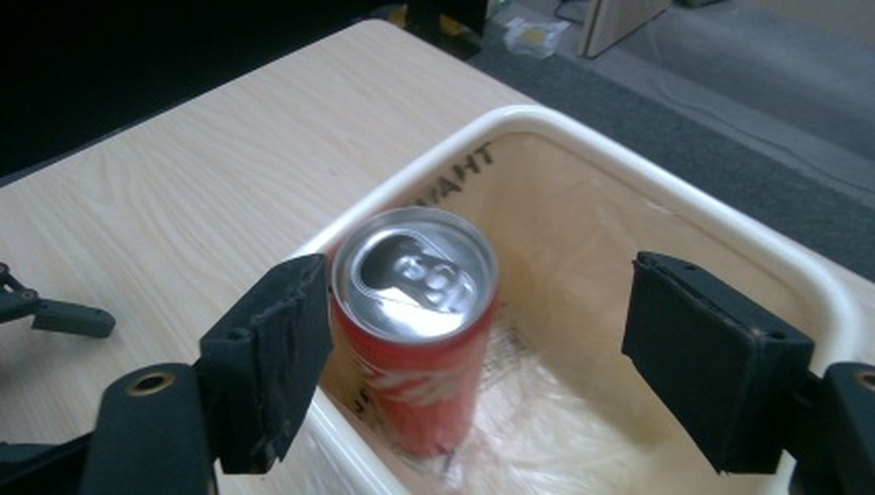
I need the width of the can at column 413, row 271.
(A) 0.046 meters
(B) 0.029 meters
A
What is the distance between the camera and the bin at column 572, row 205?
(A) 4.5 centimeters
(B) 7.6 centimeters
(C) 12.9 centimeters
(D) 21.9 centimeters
D
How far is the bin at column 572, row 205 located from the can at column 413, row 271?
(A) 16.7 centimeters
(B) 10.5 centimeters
B
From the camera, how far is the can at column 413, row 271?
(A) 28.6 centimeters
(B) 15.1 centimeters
B
